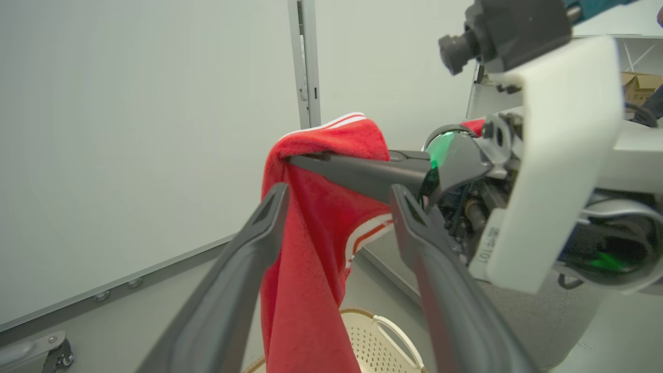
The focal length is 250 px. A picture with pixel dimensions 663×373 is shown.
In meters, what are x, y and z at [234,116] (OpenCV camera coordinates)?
(-0.270, -0.171, 0.704)

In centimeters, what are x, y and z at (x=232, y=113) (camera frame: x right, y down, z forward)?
(-27.4, -18.0, 69.8)

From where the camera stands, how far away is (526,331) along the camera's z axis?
385 millimetres

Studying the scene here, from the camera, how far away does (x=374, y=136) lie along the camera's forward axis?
135mm

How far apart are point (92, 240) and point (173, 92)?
16.47 inches

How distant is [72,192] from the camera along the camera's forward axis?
54.7cm

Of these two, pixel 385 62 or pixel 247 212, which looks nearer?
pixel 247 212

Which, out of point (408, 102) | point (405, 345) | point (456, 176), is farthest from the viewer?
point (408, 102)

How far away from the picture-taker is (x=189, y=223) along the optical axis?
0.73m

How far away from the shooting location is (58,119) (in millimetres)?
493

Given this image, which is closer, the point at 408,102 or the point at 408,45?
the point at 408,45

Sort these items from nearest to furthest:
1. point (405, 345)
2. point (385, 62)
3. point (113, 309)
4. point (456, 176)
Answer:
point (456, 176) → point (405, 345) → point (113, 309) → point (385, 62)

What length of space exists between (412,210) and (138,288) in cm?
94.5

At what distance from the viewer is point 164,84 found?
0.58 m

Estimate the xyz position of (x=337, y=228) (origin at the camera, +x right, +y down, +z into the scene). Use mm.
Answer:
(4, 31, 154)

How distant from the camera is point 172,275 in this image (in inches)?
30.59

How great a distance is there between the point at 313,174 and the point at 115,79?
2.089 ft

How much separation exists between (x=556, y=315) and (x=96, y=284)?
1.00m

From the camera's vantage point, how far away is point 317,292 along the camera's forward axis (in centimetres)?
13.8

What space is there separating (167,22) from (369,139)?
2.139ft

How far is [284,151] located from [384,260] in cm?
56.5

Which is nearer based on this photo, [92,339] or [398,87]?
[92,339]

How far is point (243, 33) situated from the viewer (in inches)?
25.40
